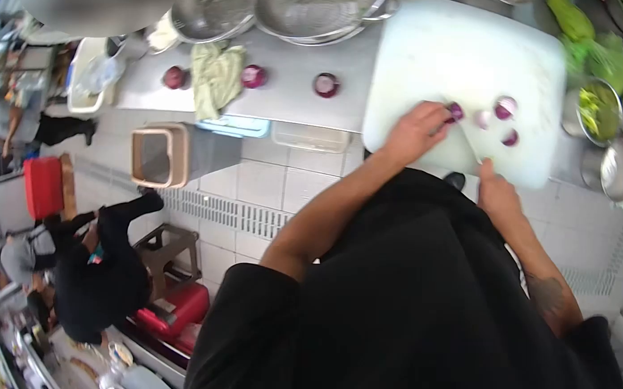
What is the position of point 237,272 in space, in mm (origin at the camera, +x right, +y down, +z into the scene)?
(-85, 85, 293)

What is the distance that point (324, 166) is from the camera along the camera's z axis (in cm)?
141.1

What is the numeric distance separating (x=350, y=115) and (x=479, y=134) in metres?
0.255

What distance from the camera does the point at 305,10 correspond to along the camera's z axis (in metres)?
0.467

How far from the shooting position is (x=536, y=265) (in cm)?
30.0

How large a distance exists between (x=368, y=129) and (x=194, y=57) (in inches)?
18.07

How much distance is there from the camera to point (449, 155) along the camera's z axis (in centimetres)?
44.3

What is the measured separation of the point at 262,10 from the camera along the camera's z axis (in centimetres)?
42.6

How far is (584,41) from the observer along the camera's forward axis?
276mm

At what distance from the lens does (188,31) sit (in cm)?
50.6

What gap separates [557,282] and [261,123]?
3.338 ft

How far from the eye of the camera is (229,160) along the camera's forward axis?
4.629ft

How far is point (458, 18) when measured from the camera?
39.7 centimetres

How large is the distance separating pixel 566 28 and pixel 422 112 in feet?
1.354

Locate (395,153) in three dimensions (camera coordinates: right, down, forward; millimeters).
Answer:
(135, -67, 431)

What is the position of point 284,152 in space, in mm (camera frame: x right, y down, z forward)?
(-147, -219, 1442)

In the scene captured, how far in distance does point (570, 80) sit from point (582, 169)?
0.203 m
